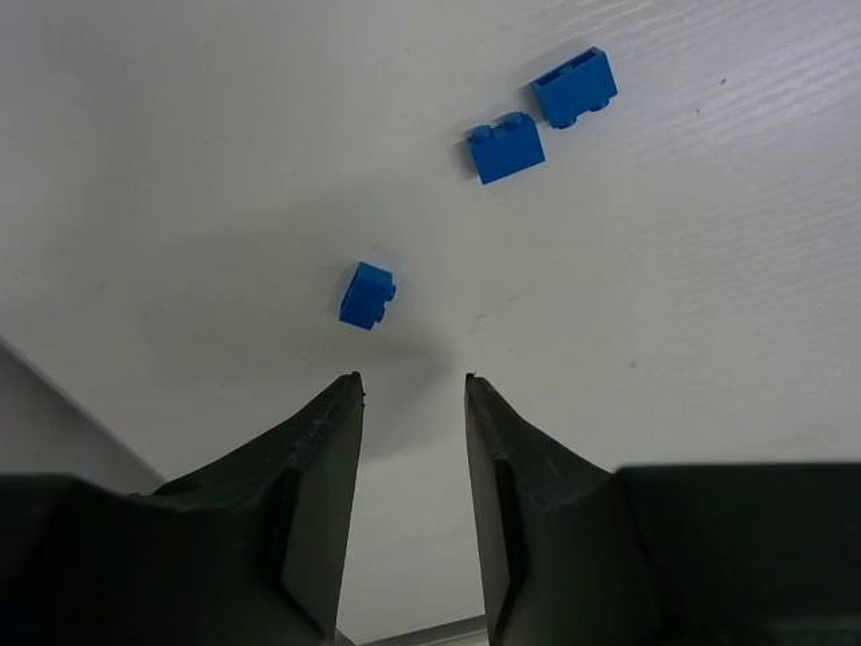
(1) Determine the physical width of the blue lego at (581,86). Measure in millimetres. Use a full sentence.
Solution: The width of the blue lego at (581,86) is 11 mm.
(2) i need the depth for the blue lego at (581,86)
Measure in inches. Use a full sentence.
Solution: Relative to the camera, the blue lego at (581,86) sits at a depth of 4.5 in.
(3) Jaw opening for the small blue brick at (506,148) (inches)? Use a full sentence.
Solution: The estimated width of the small blue brick at (506,148) is 0.6 in.
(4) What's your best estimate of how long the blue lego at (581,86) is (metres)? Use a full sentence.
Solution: The overall length of the blue lego at (581,86) works out to 0.017 m.
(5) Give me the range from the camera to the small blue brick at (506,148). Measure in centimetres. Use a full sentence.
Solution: The small blue brick at (506,148) appears at a camera distance of 12.2 cm.
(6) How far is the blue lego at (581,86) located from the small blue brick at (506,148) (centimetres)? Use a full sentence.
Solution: As the crow flies, the blue lego at (581,86) to the small blue brick at (506,148) is 2.1 cm.
